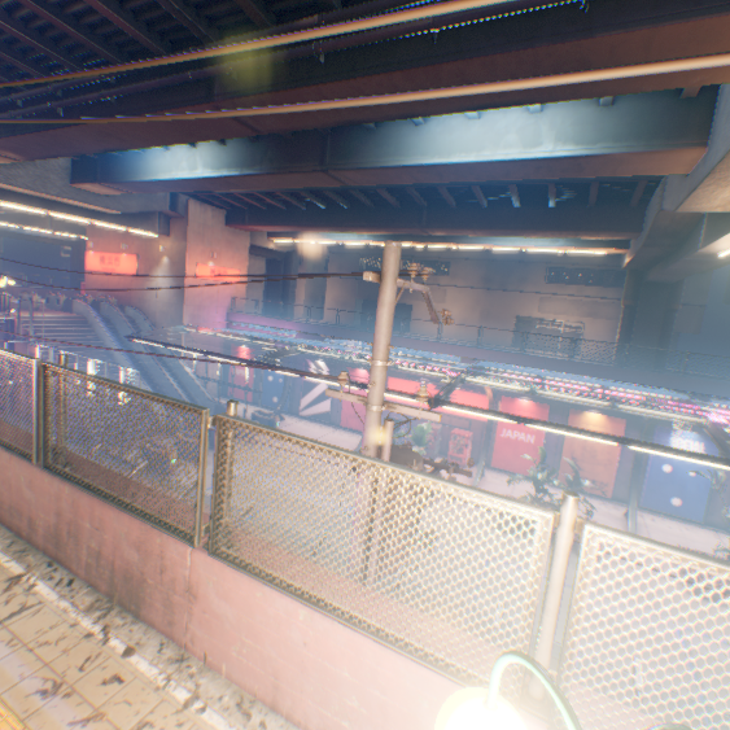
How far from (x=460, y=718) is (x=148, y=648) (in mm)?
3629

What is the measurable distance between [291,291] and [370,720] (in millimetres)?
41653

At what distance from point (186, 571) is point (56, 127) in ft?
53.9

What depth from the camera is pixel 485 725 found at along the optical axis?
118cm

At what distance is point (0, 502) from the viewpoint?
5.05m

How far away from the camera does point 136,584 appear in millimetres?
3933

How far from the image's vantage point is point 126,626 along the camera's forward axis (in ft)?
12.7

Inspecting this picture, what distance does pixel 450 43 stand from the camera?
7.71m

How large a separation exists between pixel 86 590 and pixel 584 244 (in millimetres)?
29289

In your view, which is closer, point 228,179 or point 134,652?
point 134,652

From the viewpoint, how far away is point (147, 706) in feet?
10.5

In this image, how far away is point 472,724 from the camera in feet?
3.89

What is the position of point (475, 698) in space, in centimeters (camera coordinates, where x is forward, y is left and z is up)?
(125, -32, -97)

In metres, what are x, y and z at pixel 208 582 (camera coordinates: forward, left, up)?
(3.49, 1.32, -1.82)

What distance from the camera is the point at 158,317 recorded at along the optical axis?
31.1 metres

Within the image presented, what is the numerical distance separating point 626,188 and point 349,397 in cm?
2042

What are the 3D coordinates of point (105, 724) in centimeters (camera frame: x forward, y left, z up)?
(305, 191, -262)

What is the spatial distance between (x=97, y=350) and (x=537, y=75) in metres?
27.9

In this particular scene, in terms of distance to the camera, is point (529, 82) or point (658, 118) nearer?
point (529, 82)

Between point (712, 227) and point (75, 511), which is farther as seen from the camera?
point (712, 227)

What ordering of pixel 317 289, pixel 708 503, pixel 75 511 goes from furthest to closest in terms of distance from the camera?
pixel 317 289 → pixel 708 503 → pixel 75 511

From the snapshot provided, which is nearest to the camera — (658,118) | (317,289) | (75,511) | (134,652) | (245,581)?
(245,581)

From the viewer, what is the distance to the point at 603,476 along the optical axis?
22.8m
